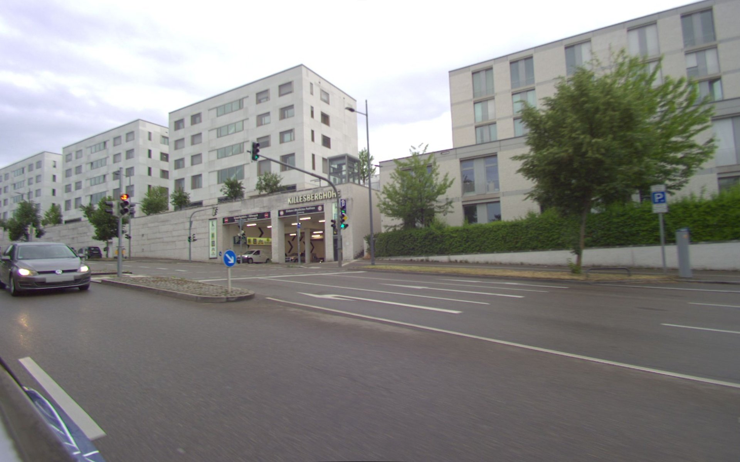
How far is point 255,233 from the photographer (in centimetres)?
4912

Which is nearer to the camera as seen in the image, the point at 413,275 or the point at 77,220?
the point at 413,275

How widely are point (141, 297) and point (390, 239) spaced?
19735mm

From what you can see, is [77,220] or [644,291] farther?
[77,220]

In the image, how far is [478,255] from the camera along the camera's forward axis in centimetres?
2298

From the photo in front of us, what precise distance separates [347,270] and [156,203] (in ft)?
136

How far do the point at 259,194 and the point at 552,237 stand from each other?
3201 cm

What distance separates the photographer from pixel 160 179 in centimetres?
6510

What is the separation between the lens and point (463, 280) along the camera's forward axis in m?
14.7

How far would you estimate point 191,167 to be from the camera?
182 ft

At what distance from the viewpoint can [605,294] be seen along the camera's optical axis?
399 inches

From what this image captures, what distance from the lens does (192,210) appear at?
47.1 m

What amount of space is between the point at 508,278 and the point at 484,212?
15803mm

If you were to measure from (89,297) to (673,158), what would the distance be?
2514cm

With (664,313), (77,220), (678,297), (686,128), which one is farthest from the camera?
(77,220)

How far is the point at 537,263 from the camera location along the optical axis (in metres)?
20.5

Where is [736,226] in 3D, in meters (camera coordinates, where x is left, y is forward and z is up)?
(-14.98, 15.46, 0.11)

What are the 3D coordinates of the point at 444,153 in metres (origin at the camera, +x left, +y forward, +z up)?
(-6.66, 31.75, 6.16)

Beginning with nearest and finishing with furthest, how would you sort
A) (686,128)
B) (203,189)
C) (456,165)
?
(686,128) → (456,165) → (203,189)

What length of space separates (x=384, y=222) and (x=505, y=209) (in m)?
10.1

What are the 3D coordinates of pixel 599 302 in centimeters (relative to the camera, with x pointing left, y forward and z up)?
(-527, 860, -158)

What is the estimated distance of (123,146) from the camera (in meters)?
64.6

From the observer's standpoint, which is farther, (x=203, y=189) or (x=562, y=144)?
(x=203, y=189)
